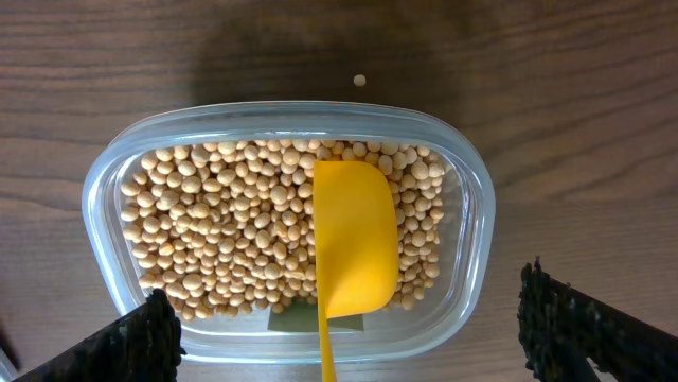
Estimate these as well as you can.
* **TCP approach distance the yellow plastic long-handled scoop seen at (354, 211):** 2 inches
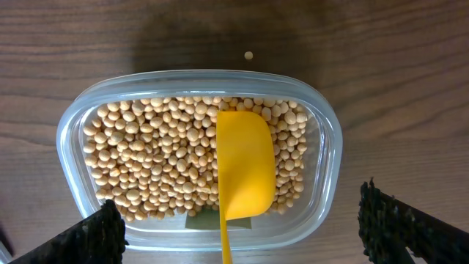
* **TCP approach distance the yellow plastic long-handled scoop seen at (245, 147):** 2 inches
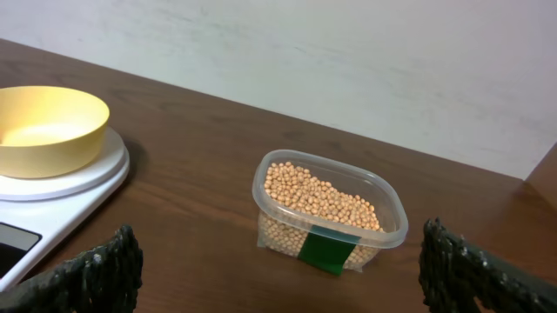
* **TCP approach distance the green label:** 6 inches
